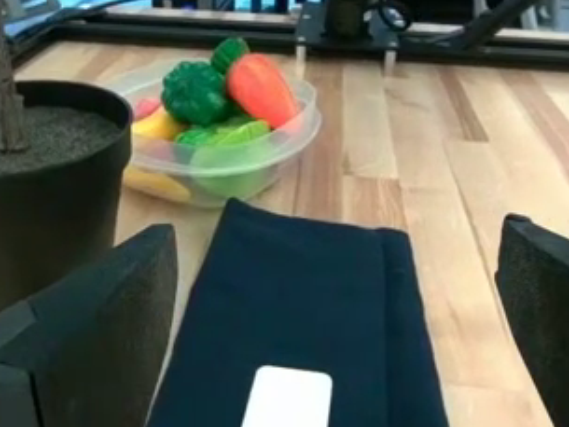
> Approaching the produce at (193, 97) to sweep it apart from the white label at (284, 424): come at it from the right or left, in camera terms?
Right
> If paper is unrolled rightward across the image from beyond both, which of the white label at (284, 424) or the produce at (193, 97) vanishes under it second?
The white label
